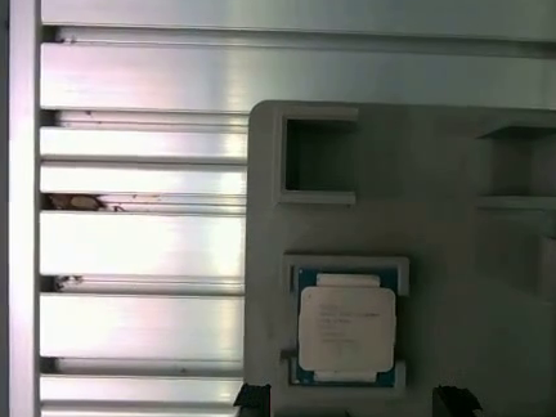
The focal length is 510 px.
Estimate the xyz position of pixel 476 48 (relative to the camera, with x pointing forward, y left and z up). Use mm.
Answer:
(238, -96, 78)

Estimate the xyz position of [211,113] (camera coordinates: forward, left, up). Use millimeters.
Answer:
(247, 31, 45)

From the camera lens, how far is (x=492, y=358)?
23.6 cm

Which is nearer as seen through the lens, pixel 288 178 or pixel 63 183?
pixel 288 178

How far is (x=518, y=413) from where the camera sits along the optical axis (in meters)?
0.237

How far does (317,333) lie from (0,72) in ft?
0.638

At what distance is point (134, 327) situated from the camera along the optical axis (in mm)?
253

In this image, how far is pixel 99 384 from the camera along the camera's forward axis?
10.08 inches

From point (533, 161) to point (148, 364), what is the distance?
20.8 cm

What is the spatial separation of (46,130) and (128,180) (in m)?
0.045

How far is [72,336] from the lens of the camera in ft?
0.836

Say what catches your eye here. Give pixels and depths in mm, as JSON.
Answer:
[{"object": "cpu", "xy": [349, 332], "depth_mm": 225}, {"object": "grey tray", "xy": [478, 267], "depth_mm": 235}]

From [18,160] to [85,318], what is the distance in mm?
82

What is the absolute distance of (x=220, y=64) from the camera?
9.65 inches

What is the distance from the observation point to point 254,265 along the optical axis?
24.1 cm

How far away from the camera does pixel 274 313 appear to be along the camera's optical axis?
24.1 centimetres

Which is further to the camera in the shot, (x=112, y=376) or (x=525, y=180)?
(x=112, y=376)
